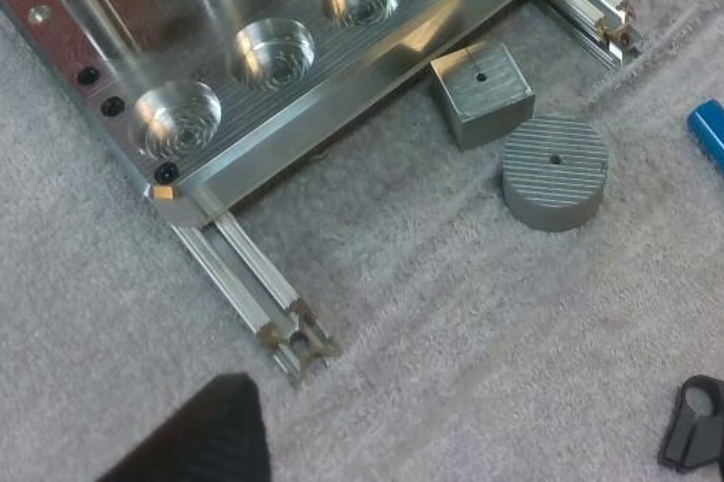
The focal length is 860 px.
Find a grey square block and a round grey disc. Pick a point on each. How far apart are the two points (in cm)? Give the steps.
Grey square block: at (488, 98), depth: about 41.6 cm
Round grey disc: at (556, 156), depth: about 40.0 cm
Difference in the image plane: about 4.2 cm
Depth difference = 41.6 - 40.0 = 1.6 cm
Straight-line distance = sqrt(difference in the image plane^2 + depth difference^2) = sqrt(4.2^2 + 1.6^2) = 4.5 cm
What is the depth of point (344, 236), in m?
0.416
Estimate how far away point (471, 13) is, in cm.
43.3
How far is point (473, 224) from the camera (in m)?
0.415
